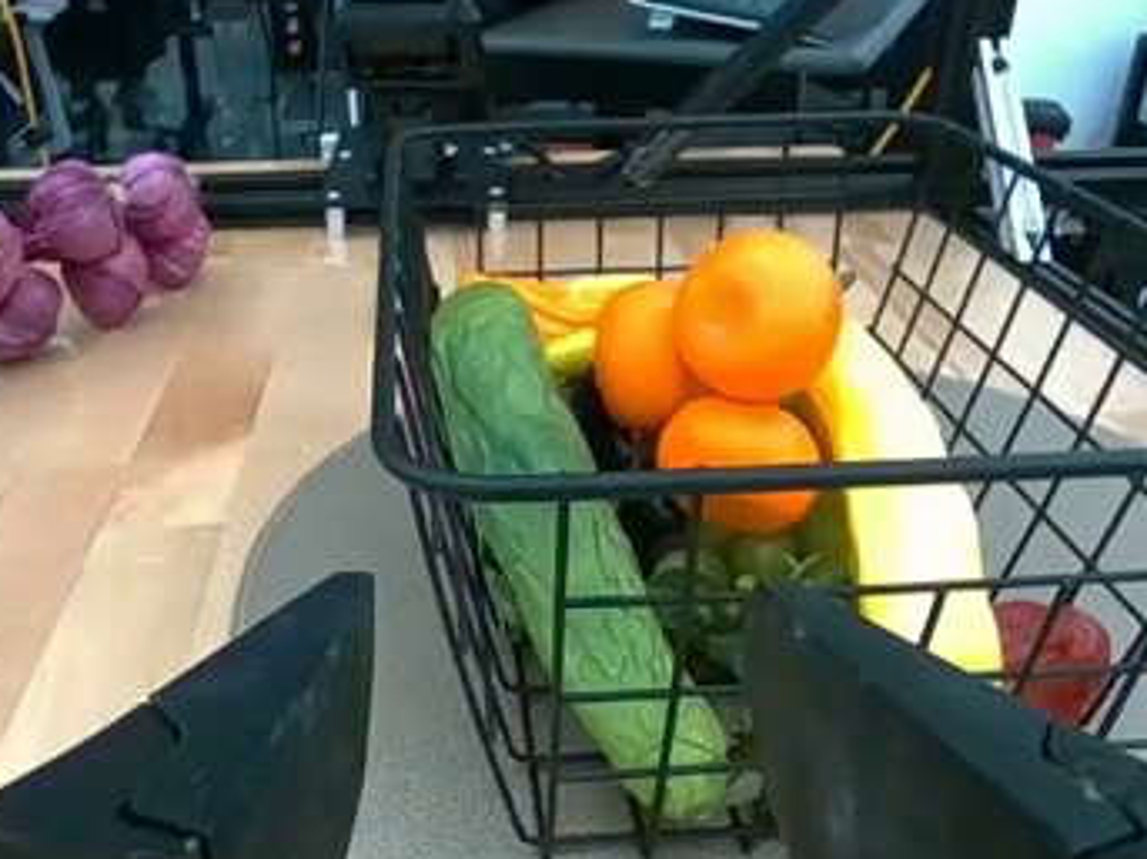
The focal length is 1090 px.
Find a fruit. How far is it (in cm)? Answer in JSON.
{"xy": [760, 309], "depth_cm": 28.7}
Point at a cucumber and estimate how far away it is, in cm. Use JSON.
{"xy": [513, 429], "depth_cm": 30.5}
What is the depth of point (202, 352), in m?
0.551
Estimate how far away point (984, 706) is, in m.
0.076
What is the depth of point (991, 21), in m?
0.674
